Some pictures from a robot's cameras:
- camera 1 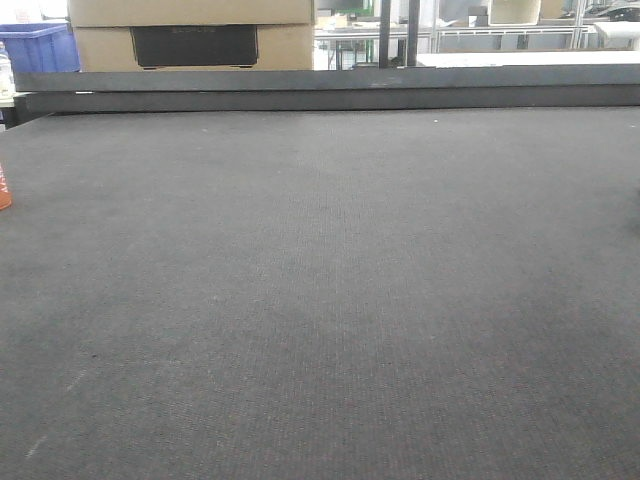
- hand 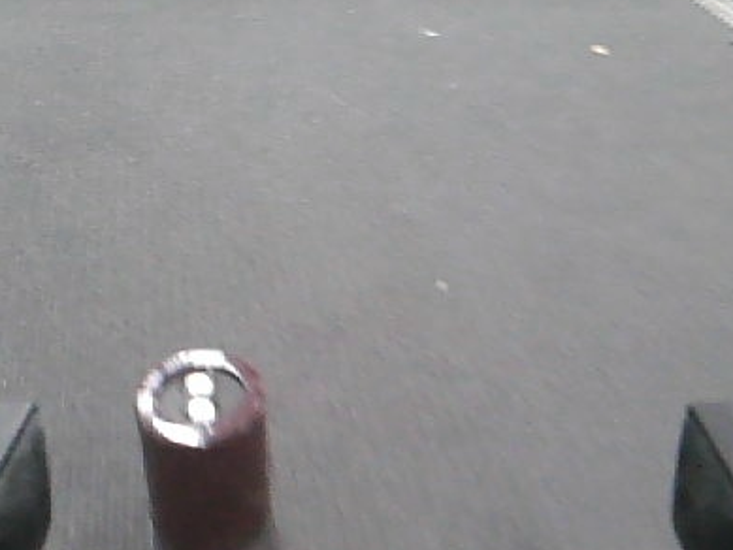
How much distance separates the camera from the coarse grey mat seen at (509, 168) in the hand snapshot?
about 41.5 centimetres
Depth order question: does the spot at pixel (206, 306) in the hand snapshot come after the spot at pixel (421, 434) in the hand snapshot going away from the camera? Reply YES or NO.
YES
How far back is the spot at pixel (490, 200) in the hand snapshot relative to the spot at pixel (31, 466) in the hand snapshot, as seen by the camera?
about 27.6 centimetres
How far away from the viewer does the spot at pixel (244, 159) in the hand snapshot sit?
about 40.2 centimetres
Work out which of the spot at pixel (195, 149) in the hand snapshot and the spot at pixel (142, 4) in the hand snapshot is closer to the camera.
the spot at pixel (195, 149) in the hand snapshot
